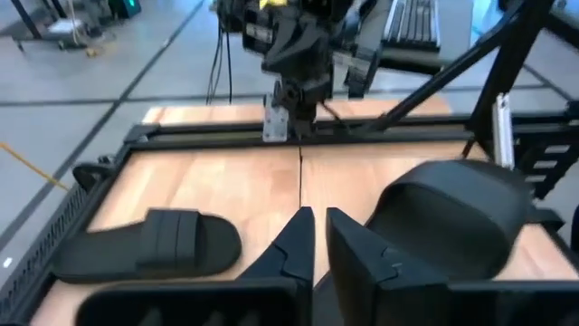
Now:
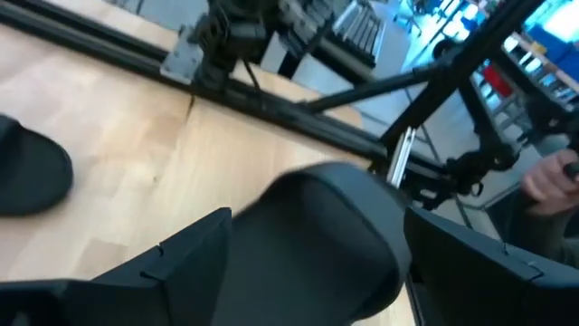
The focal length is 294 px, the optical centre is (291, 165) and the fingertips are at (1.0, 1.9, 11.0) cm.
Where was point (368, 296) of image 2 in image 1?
[492, 259]
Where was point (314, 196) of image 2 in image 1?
[418, 197]
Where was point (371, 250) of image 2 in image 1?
[481, 227]
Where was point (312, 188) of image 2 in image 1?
[414, 192]
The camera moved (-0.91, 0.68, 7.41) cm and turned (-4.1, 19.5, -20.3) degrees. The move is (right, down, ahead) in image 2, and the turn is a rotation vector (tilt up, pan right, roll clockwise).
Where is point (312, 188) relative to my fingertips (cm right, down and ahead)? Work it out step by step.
Match in image 1: (414, 192)
Lens distortion: small, but the point shifts too little to triangulate reliably
Estimated depth ≈ 17.7 cm
Right of the camera = (x - centre x) × depth / focal length = (312 - 291) × 17.7 / 294 = 1.3 cm
Down from the camera = (y - centre y) × depth / focal length = (188 - 165) × 17.7 / 294 = 1.4 cm
Offset = (right, down, depth) - fingertips = (1.3, 1.4, 17.7) - (1.0, 1.9, 11.0) = (0.3, -0.5, 6.7) cm
Between the fingers? no
